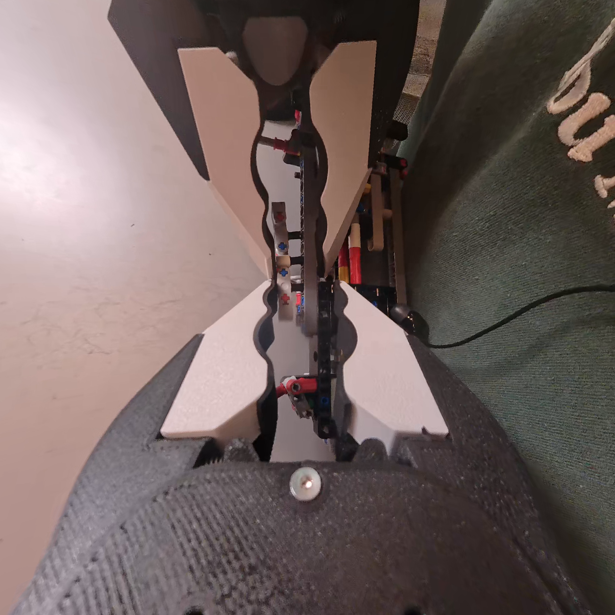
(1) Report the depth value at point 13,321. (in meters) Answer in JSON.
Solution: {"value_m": 0.166}
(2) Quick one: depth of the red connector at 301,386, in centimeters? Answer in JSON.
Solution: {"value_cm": 14.2}
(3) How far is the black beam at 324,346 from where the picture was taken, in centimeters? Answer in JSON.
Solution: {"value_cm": 14.8}
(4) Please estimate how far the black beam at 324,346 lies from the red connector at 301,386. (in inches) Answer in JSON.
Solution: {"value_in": 1.0}
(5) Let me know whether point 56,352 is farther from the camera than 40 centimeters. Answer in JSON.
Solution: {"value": false}
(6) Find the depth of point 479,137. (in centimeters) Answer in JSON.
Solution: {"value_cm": 11.6}
